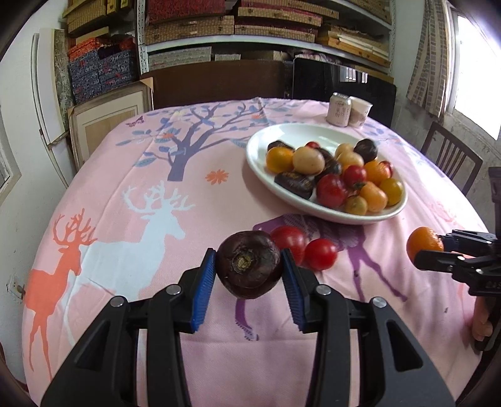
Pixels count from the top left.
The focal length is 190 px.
Input: Does the dark purple fruit at pixel [247, 259] have a width larger than 2.2cm?
Output: Yes.
Input: depth of the bigger red tomato at pixel [291, 238]
Output: Estimated at 15.8cm.
